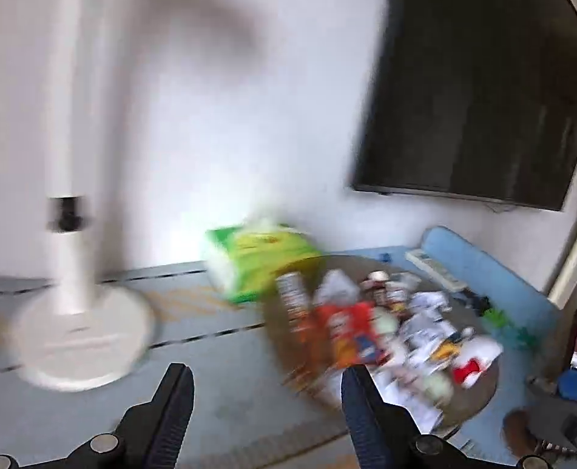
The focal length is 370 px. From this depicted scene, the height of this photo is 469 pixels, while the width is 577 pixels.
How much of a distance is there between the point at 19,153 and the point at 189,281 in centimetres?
26.9

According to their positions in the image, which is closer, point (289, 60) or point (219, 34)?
point (219, 34)

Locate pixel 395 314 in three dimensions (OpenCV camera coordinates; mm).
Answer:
(115, 83, 380)

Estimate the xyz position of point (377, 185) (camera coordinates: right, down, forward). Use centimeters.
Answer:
(11.6, -6.4, 47.5)

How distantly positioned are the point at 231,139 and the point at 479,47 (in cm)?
39.4

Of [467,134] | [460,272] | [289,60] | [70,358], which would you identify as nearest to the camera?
[70,358]

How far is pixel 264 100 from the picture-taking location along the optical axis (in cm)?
45.1

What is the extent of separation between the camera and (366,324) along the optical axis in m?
0.33

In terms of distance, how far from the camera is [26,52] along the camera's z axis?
0.28 m

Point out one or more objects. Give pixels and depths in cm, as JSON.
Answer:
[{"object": "orange-red snack bag", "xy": [344, 337], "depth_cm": 31.3}, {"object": "green tissue pack", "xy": [263, 261], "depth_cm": 44.9}, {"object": "white desk lamp", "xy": [80, 334], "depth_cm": 32.2}, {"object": "TV", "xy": [481, 73], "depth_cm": 48.3}, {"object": "round woven basket", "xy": [481, 394], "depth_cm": 29.2}]

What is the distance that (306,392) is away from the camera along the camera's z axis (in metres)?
0.27

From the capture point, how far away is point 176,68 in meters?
0.38

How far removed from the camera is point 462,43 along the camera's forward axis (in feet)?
1.44

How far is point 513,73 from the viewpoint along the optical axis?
525 mm

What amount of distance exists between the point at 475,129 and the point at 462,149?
45 mm

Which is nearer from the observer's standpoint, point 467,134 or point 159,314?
point 159,314

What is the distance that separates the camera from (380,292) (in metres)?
0.41

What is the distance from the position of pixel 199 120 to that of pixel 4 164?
23.4 centimetres
